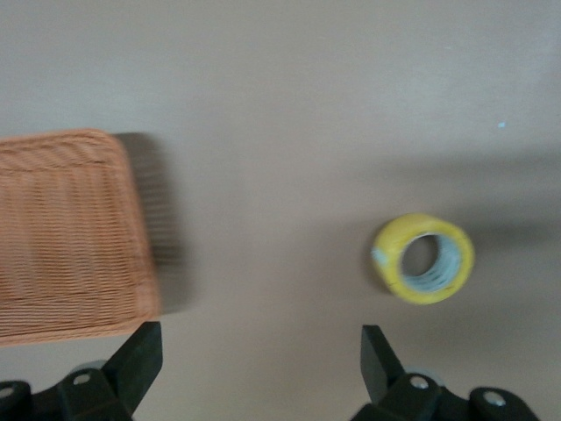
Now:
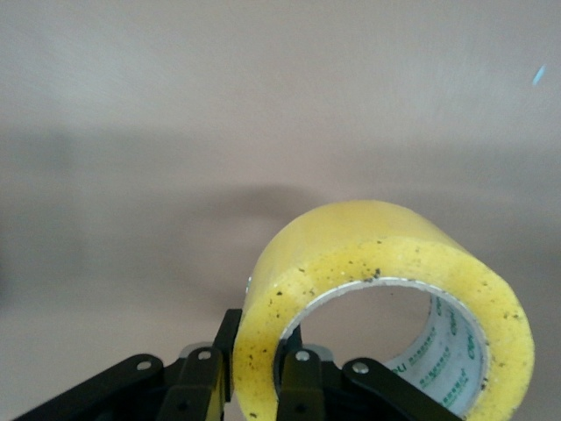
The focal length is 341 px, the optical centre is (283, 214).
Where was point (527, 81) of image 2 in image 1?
[493, 127]
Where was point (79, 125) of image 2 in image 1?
[244, 181]
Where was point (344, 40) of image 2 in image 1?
[391, 118]
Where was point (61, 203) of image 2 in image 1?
[233, 228]
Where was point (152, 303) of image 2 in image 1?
[288, 283]
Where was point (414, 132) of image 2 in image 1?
[435, 162]
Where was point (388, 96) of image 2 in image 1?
[419, 144]
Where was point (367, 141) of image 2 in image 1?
[410, 170]
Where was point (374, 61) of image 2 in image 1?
[409, 127]
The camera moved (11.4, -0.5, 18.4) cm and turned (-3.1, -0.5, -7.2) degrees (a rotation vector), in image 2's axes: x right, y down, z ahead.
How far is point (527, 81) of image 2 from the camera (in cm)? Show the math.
In image 1: (493, 127)
Lens distortion: small
Without the rotation = (493, 127) rotated by (3.1, 0.5, 7.2) degrees = (511, 134)
Shift in y = 134 - 81 = 53 px
Pixels from centre = 134 - 214 = -80 px
Depth = (focal length · move down - pixels from centre · move ahead) / shift = (341 · (-0.5) - (-80) · 18.4) / 53 = (-170.5 - (-1472)) / 53 = 1301.5 / 53 = 24.6 cm
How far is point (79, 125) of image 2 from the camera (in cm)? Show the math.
In image 1: (244, 181)
Lens distortion: small
Without the rotation = (244, 181) rotated by (3.1, 0.5, 7.2) degrees = (252, 158)
Shift in x = 252 - 79 = 173 px
Pixels from centre = 252 - 283 = -31 px
Depth = (focal length · move right - pixels from centre · move ahead) / shift = (341 · 11.4 - (-31) · 18.4) / 173 = (3887.4 - (-570.4)) / 173 = 4457.8 / 173 = 25.8 cm
